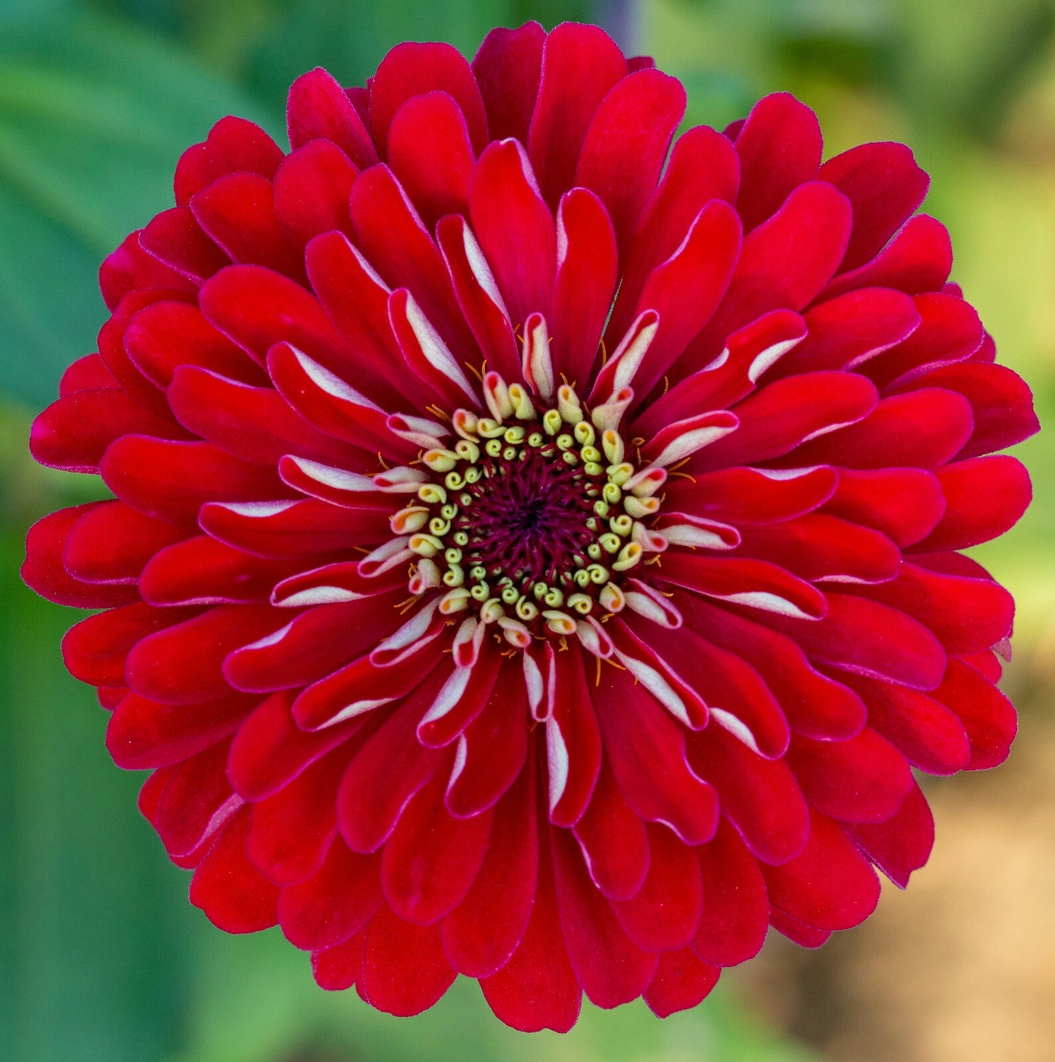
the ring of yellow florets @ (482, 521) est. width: 2.5cm.
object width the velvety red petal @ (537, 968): 0.8cm.
